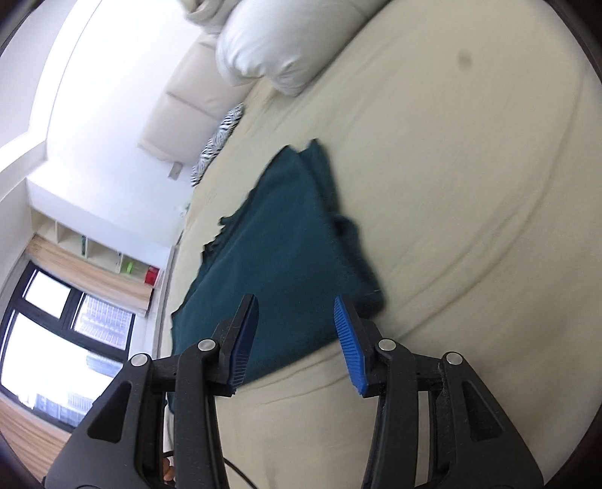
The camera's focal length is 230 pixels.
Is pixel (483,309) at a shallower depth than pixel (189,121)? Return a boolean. true
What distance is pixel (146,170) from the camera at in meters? I'd say 1.66 m.
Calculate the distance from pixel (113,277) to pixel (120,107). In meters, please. 1.84 m or so.
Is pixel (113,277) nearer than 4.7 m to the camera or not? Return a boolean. true
